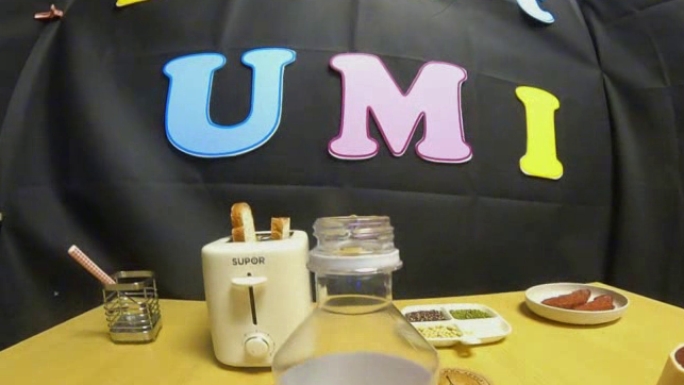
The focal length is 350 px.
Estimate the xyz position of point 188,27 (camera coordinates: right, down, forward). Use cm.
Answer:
(-38.9, -49.9, 73.4)

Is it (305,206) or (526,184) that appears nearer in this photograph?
(305,206)

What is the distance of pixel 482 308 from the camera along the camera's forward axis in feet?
1.751

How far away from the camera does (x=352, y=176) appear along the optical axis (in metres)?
0.761

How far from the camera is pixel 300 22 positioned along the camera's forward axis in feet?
2.570

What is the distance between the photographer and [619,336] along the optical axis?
36.5cm

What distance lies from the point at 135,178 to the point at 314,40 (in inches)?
21.51

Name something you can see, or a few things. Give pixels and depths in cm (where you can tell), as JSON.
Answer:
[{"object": "wire holder", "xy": [132, 306]}, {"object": "divided white tray", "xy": [456, 322], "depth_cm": 46.7}, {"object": "small round brown coaster", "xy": [467, 384]}, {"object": "clear bottle", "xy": [355, 333]}, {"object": "white toaster", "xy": [254, 301], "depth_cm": 34.5}]

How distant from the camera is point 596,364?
0.299 m

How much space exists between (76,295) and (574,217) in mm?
1375

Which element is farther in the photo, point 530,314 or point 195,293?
point 195,293

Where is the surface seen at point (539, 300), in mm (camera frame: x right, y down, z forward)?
(380, 226, 560)

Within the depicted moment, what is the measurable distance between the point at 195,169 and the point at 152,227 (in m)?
0.168

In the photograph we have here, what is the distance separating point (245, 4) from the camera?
2.509ft

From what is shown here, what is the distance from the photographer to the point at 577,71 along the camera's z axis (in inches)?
37.38

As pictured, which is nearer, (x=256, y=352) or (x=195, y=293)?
(x=256, y=352)

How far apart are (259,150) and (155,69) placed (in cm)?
36.7

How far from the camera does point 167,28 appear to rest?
724 mm
